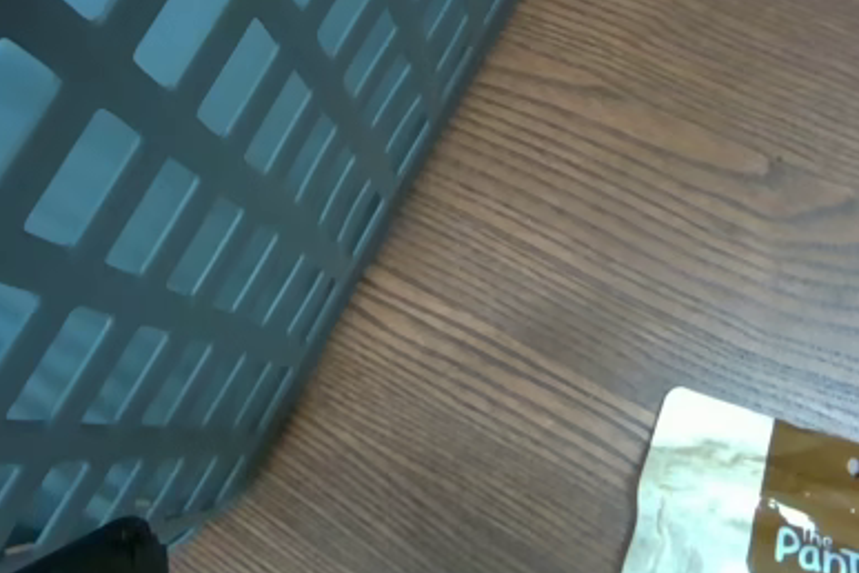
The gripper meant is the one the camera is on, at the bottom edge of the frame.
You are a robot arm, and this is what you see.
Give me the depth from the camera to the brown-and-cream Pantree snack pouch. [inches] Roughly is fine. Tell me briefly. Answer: Roughly 10 inches from the viewpoint.
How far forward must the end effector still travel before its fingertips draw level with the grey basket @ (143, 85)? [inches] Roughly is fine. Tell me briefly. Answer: 3 inches or so.
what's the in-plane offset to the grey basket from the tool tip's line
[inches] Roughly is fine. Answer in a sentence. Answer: Jog 3 inches left and 2 inches up.
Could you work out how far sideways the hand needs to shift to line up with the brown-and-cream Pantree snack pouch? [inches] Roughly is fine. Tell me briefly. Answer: 4 inches right, roughly.
